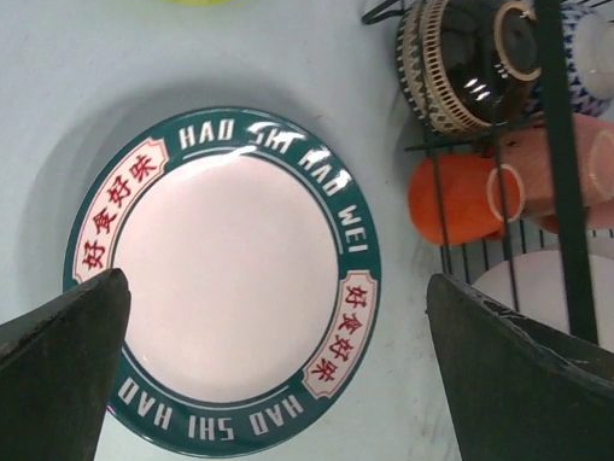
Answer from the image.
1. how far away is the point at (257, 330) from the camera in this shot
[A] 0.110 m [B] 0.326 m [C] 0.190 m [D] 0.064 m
[B] 0.326 m
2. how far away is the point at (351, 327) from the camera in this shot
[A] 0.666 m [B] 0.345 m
[B] 0.345 m
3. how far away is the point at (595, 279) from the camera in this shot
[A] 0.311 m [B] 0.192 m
[A] 0.311 m
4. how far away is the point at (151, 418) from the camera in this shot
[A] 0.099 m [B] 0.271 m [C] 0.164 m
[B] 0.271 m
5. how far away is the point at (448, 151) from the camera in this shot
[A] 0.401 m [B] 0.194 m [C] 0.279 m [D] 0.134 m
[A] 0.401 m
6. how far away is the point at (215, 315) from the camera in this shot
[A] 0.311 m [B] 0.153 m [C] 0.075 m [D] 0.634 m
[A] 0.311 m
